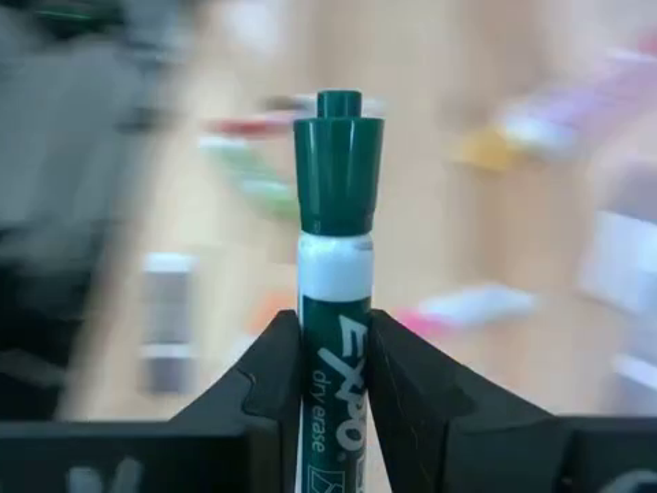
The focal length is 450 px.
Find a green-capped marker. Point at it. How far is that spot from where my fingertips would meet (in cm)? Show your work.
Where the fingertips would meet: at (331, 324), depth: about 10.9 cm
Green-capped marker: at (337, 260), depth: about 8.8 cm
Forward = object depth - fingertip depth = 8.8 - 10.9 = -2.1 cm
Right of the fingertips: about -0.1 cm
Down from the fingertips: about -1.6 cm
Straight-line distance = sqrt(forward^2 + right^2 + down^2) = sqrt((-2.1)^2 + (-0.1)^2 + (-1.6)^2) = 2.6 cm
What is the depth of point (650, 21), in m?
0.306
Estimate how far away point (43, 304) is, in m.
0.442
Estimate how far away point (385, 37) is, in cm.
41.0
